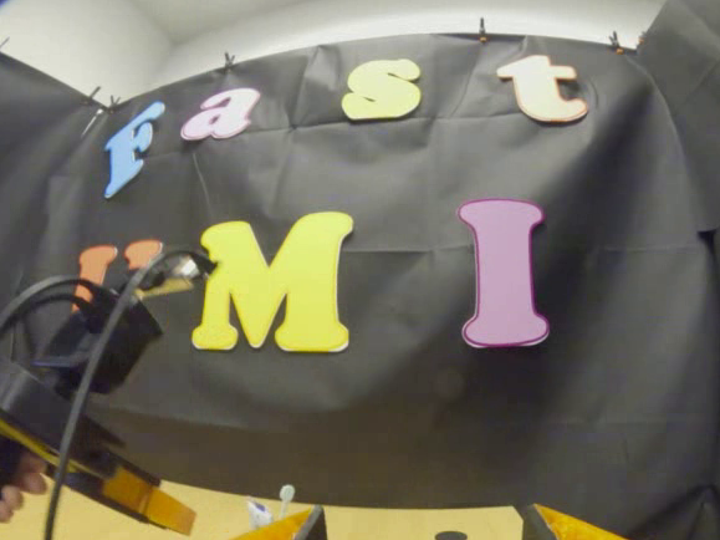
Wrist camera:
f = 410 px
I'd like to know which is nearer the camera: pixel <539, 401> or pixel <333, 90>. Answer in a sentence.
For pixel <539, 401> versus pixel <333, 90>, closer to the camera is pixel <539, 401>.
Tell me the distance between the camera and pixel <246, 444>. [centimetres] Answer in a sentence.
The depth of pixel <246, 444> is 71.3 cm.
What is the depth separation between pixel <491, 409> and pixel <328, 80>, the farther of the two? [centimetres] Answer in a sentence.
In this image, pixel <328, 80> is behind pixel <491, 409> by roughly 37.2 cm.
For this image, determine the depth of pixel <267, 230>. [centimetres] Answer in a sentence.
As far as I can tell, pixel <267, 230> is 86.8 cm from the camera.
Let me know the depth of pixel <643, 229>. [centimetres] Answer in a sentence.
The distance between the lens and pixel <643, 229> is 61.0 cm.
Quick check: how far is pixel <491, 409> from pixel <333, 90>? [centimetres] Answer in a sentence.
The direct distance between pixel <491, 409> and pixel <333, 90> works out to 96.1 cm.
